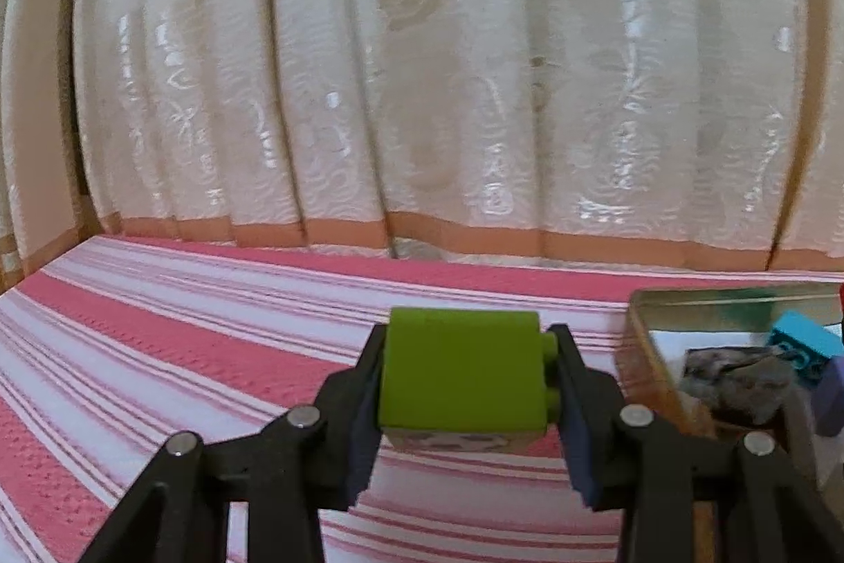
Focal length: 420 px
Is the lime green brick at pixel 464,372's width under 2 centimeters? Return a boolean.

false

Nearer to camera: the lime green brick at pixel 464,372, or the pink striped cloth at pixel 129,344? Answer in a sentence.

The closer one is the lime green brick.

